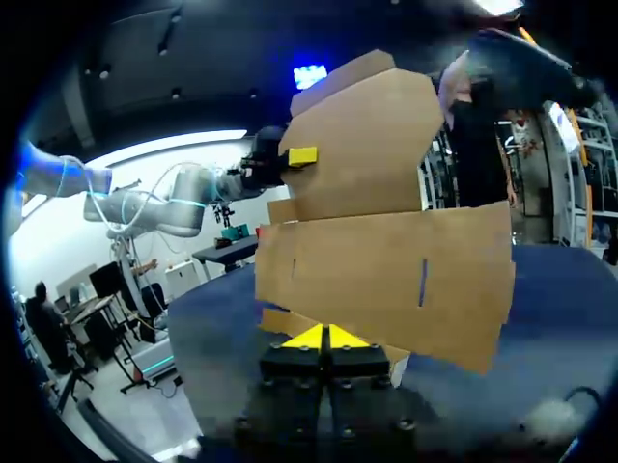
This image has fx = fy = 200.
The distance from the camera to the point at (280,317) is 30.3 centimetres.
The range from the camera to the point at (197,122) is 241.8 centimetres.
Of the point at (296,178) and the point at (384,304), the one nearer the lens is the point at (384,304).
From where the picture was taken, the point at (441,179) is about 237.4 centimetres away.
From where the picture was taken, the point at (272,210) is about 29.3 centimetres away.
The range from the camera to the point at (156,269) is 220.9 centimetres.
